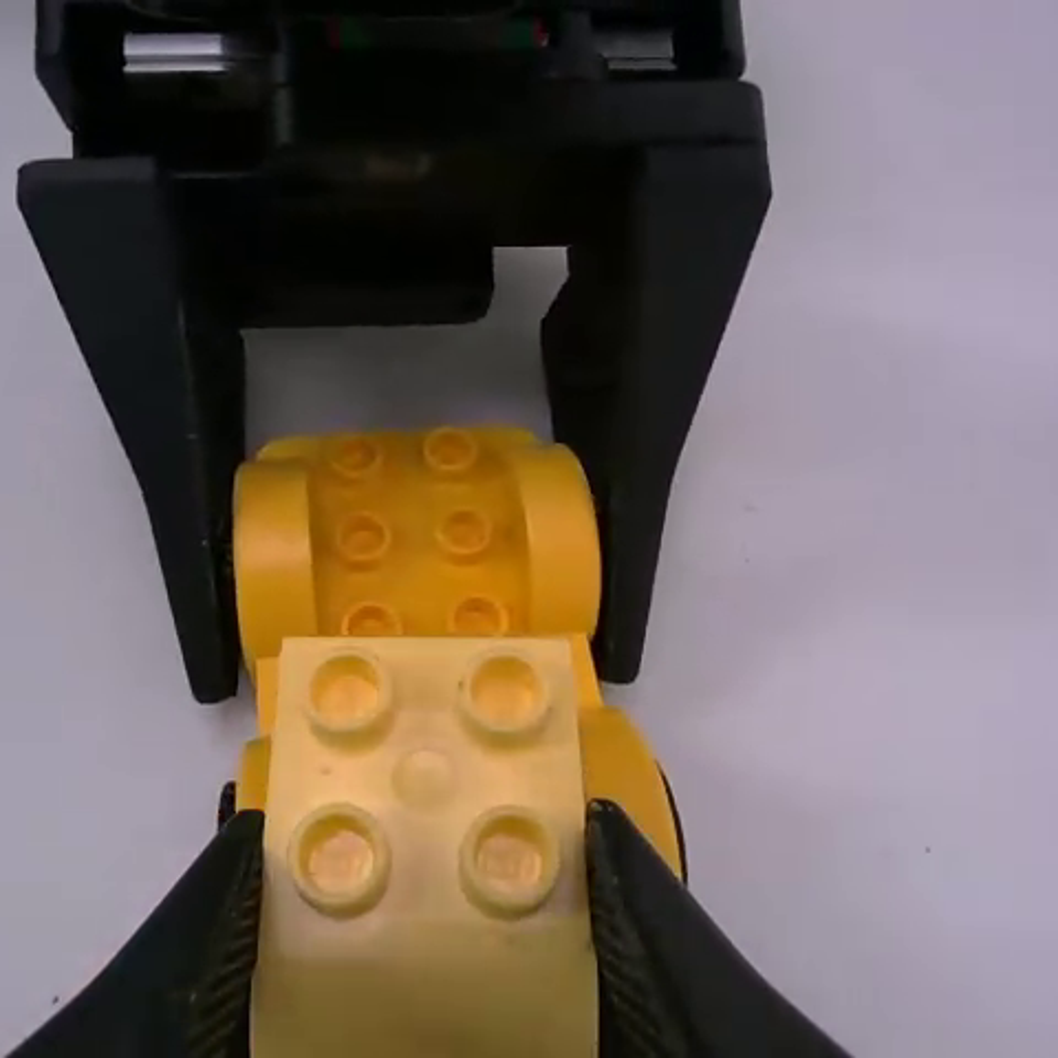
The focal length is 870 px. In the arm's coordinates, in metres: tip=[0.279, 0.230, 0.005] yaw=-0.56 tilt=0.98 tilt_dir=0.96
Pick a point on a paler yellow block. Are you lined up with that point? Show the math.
Paler yellow block: pixel (426, 926)
Spot straight below the gripper: (423, 856)
Offset right in the image: about -0.001 m
Offset up in the image: about -0.009 m
Image right, in the arm's axes = (cos(yaw), sin(yaw)) = (cos(-0.56), sin(-0.56)) = (0.847, -0.531)
Image up, in the arm's axes = (-sin(yaw), cos(yaw)) = (0.531, 0.847)
Move = offset right * image right + offset up * image up = -0.001 * (0.847, -0.531) + (-0.009) * (0.531, 0.847) = (-0.006, -0.007) m
New position = tip + move = (0.279, 0.230) + (-0.006, -0.007) = (0.273, 0.223) m
Length of the move = sqrt((-0.006)^2 + (-0.007)^2) = 0.009 m
Lined up (within 0.02 m)? 0.009 < 0.02, so yes
